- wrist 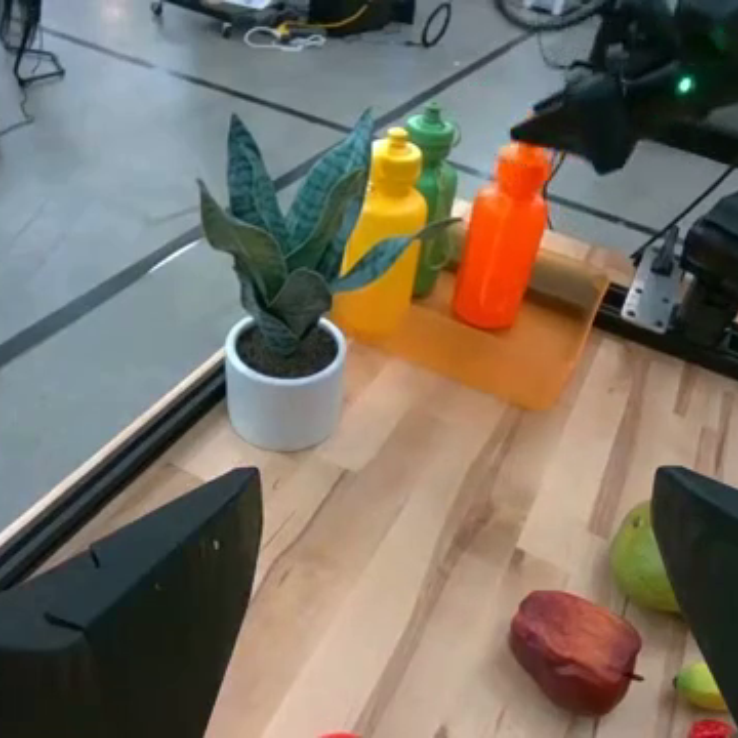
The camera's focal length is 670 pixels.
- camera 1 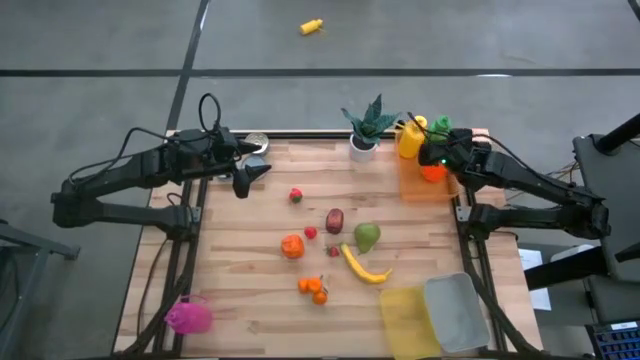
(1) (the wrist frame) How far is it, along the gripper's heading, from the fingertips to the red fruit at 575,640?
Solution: About 21.6 centimeters.
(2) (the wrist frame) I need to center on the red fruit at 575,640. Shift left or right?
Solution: Right.
